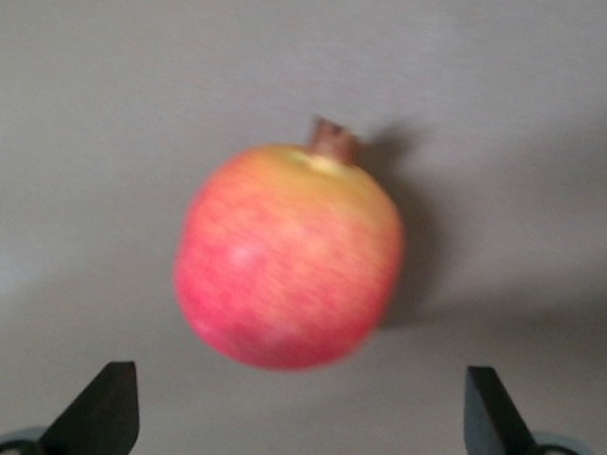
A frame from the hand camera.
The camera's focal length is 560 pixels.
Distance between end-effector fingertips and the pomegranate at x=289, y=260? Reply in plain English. Right now, the pomegranate at x=289, y=260 is 3.5 centimeters from the gripper tips.
